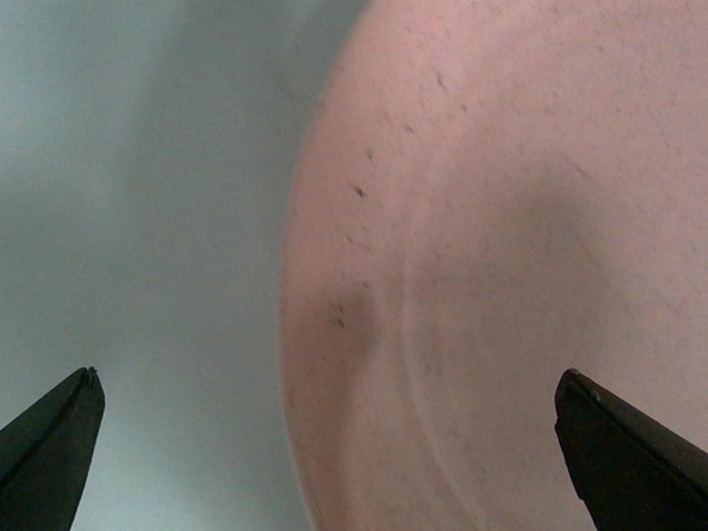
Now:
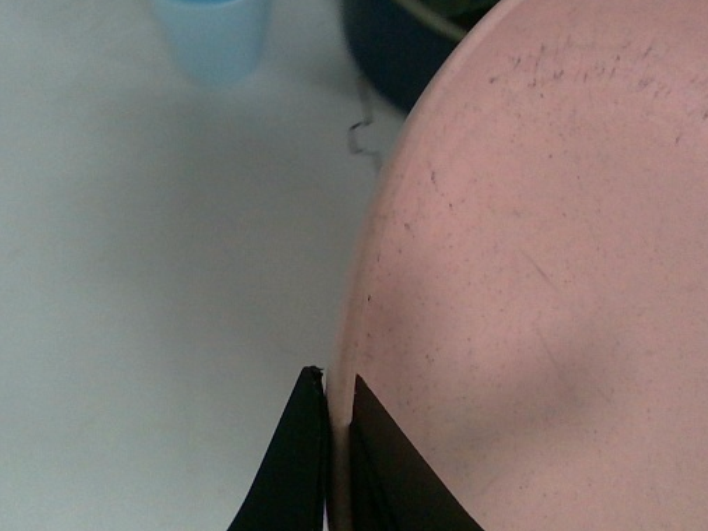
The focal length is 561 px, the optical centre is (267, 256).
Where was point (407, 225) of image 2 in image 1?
moved
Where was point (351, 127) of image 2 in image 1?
out of view
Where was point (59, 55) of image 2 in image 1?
out of view
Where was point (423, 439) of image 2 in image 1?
moved
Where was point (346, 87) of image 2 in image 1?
out of view
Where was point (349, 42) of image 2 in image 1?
out of view
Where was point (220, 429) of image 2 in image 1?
[164, 252]
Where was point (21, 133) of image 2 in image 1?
out of view
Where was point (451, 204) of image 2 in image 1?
moved
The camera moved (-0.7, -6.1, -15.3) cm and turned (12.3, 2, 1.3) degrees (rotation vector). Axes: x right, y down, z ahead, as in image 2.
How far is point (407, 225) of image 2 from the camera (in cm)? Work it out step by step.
Match in image 1: it moved, so can't triangulate
Depth by eye ~ 12.3 cm
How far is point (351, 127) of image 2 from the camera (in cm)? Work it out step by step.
Match in image 1: out of view, so can't triangulate
Depth by eye ~ 34.3 cm
